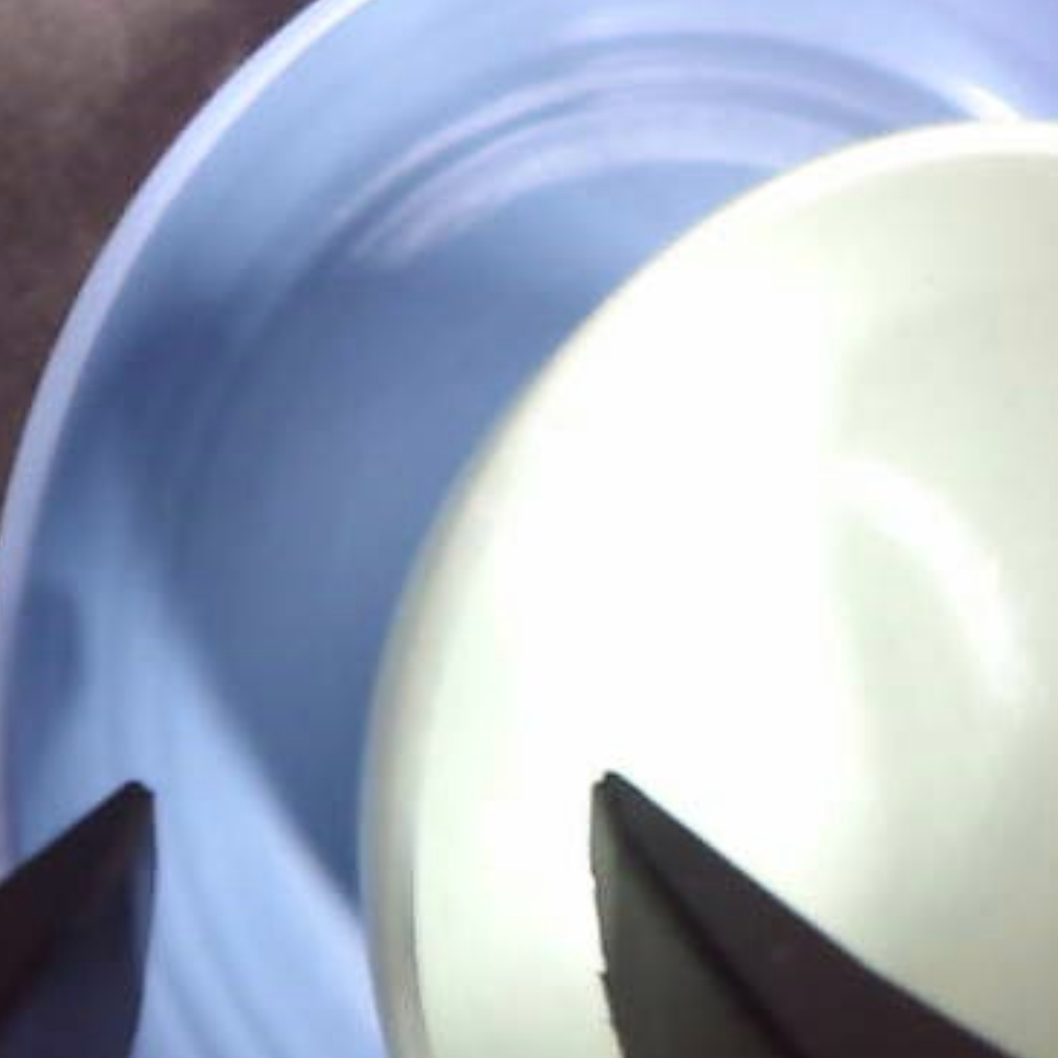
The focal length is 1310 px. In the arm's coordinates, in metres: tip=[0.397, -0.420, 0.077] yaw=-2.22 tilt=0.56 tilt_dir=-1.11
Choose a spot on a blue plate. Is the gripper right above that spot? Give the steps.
Blue plate: pixel (417, 189)
Going straight down, the gripper lands at: (387, 817)
Gap right in the image ≈ 0.013 m
Gap up in the image ≈ 0.074 m
Image right, in the arm's axes = (cos(yaw), sin(yaw)) = (cos(-2.22), sin(-2.22)) = (-0.605, -0.797)
Image up, in the arm's axes = (-sin(yaw), cos(yaw)) = (0.797, -0.605)
Move = gap right * image right + gap up * image up = 0.013 * (-0.605, -0.797) + 0.074 * (0.797, -0.605) = (0.051, -0.055) m
Target = tip + move = (0.397, -0.420) + (0.051, -0.055) = (0.448, -0.475) m
Distance to move = sqrt(0.051^2 + (-0.055)^2) = 0.075 m
Lined up (within 0.02 m)? 0.075 >= 0.02, so no
